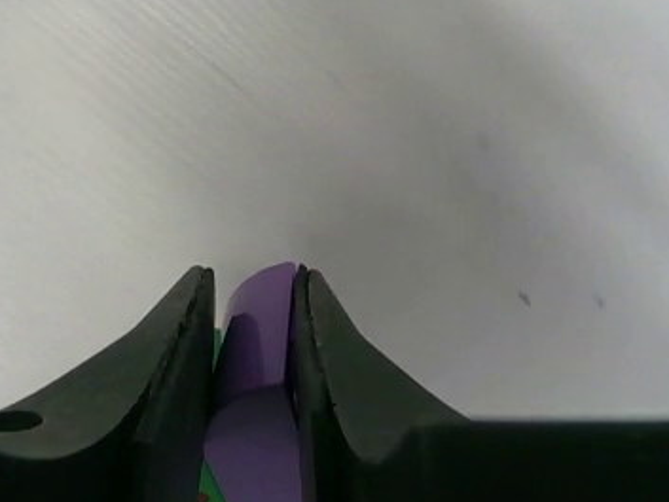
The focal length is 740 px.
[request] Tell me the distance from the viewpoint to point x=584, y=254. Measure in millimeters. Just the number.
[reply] 220
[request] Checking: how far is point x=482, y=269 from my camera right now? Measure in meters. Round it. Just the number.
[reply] 0.23
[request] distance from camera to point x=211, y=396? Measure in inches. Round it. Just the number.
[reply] 5
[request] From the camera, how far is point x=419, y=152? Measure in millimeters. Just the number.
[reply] 210
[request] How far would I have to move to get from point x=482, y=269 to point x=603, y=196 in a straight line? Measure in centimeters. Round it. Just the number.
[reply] 4
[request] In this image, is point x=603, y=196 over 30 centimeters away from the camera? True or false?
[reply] False
